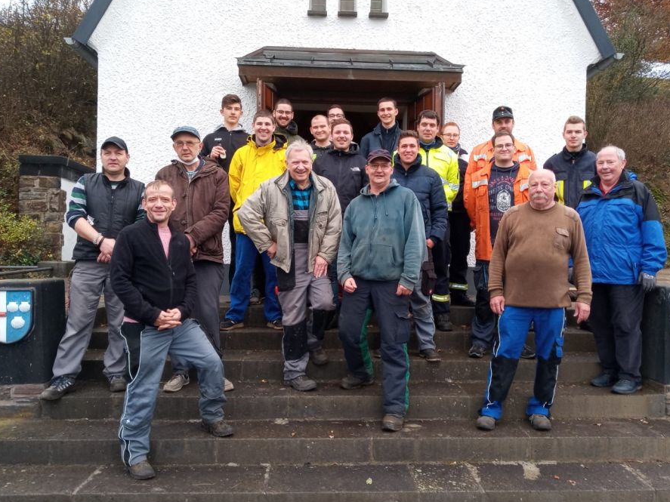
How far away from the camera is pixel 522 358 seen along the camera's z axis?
445cm

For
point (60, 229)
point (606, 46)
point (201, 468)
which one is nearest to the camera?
point (201, 468)

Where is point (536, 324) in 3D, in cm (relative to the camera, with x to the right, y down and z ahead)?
(141, 51, 371)

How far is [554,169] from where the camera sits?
4.80 m

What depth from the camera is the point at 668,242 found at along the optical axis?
1115 centimetres

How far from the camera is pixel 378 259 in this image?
376cm

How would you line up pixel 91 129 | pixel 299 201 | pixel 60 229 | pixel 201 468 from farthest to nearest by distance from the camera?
pixel 91 129, pixel 60 229, pixel 299 201, pixel 201 468

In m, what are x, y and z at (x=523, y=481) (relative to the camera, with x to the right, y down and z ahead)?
(1.18, 1.43, 3.32)

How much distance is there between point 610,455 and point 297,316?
7.80ft

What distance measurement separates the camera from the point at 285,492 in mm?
3164

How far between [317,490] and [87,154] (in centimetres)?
1162

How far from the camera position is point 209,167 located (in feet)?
13.7

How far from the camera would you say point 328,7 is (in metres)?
6.97

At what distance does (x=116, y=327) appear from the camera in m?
4.08

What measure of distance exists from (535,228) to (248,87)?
4.41m

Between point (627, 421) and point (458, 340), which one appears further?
point (458, 340)

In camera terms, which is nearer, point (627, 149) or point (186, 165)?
point (186, 165)

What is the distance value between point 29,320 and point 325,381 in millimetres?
2235

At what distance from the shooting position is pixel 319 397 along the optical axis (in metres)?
3.98

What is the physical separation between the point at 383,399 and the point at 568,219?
6.02ft

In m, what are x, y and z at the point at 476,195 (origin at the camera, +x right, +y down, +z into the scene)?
(1.24, -0.48, 4.66)

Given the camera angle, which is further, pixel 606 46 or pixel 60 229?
pixel 60 229

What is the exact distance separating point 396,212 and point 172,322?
5.49 feet
